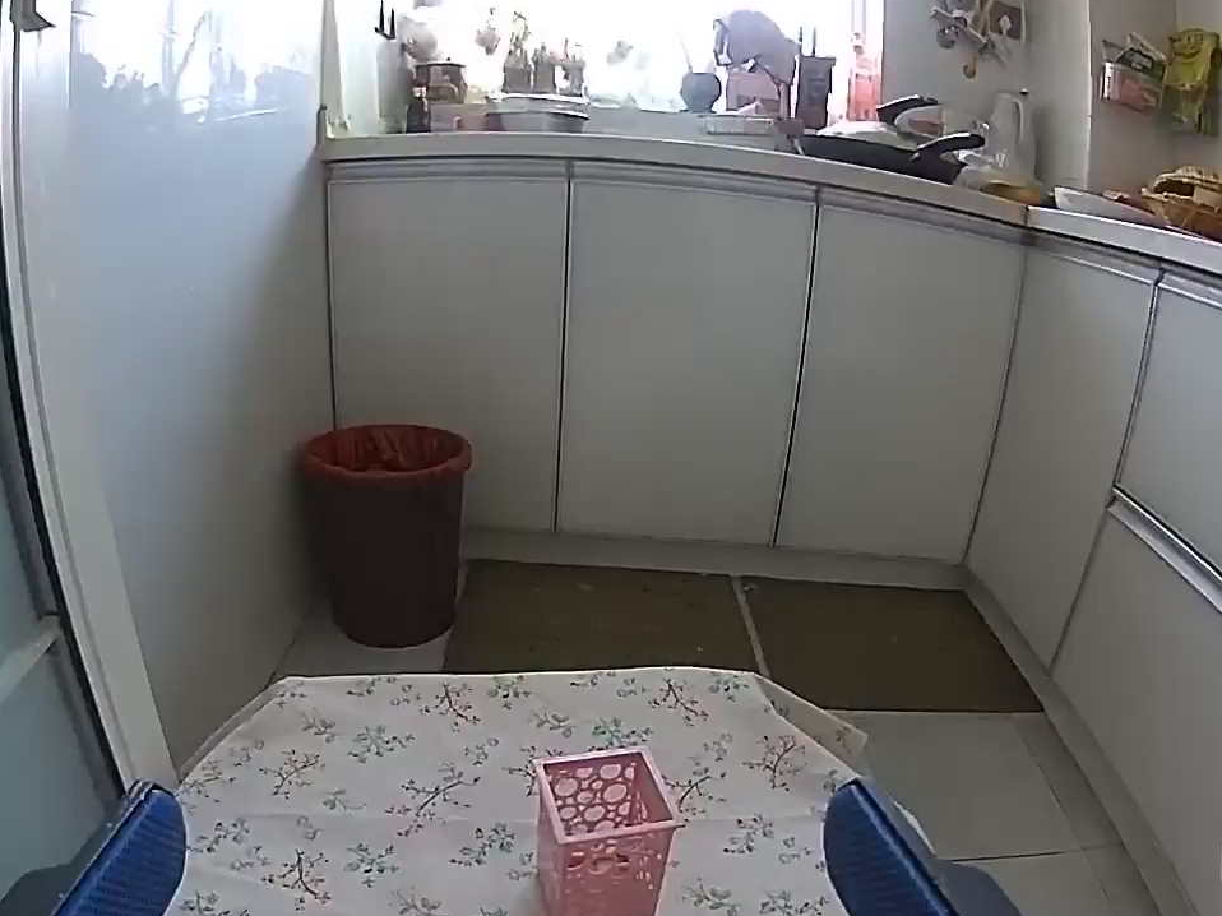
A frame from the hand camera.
> Which side of the frame should the arm head for if it wants to touch the dark brown round bin at [384, 493]: left or right?
left
> If the image were cropped to keep only x >= width / 2, would the dark brown round bin at [384, 493] be cut out?
yes
